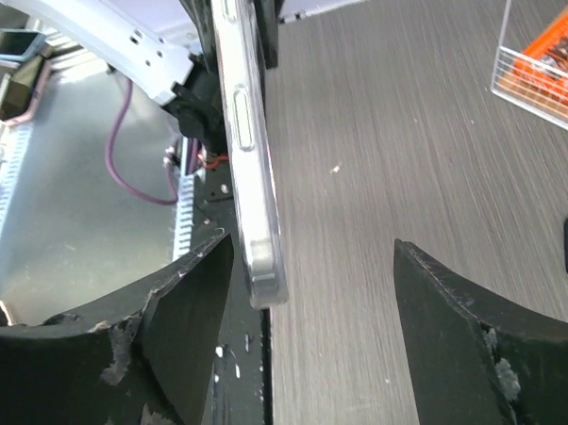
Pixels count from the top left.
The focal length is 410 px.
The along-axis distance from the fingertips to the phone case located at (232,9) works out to 43 millimetres.
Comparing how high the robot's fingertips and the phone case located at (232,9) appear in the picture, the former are lower.
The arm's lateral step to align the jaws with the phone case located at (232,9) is 24 millimetres to the left.
